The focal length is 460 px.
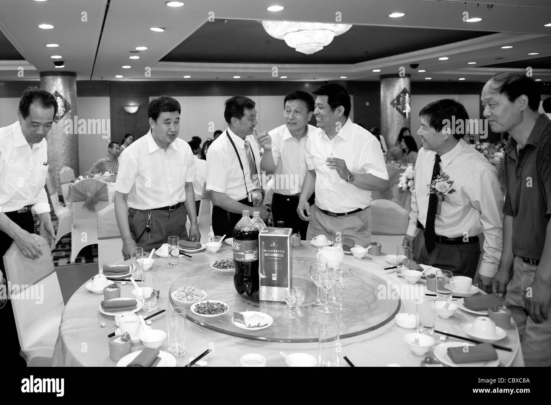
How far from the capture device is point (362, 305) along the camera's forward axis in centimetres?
193

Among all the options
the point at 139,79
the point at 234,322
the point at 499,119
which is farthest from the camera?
the point at 139,79

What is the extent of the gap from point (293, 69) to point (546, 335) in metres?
10.9

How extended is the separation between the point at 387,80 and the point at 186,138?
614 cm

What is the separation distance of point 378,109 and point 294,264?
13.6 meters

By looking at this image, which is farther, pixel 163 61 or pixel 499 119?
pixel 163 61

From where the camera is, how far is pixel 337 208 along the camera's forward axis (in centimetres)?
326

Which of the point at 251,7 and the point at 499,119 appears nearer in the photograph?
the point at 499,119

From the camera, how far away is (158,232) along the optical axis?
3.26 m

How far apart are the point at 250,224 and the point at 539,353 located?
146 centimetres

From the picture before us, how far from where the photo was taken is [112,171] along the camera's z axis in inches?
313

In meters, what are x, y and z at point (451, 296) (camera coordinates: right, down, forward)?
(0.74, 0.39, 1.92)

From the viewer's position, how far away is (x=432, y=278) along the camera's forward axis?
2.12 metres

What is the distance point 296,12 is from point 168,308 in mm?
4947

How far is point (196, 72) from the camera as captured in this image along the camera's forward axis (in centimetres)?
1200

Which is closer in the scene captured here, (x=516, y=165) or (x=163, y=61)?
(x=516, y=165)

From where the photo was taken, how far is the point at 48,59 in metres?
8.58

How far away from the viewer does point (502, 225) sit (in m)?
2.53

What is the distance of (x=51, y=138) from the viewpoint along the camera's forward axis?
10.2 meters

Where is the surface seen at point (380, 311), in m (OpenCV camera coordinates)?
(0.42, 0.44, 1.84)

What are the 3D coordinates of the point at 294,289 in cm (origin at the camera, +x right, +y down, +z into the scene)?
(8, 36, 192)

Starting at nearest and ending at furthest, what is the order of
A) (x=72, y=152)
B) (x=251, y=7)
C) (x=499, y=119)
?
1. (x=499, y=119)
2. (x=251, y=7)
3. (x=72, y=152)
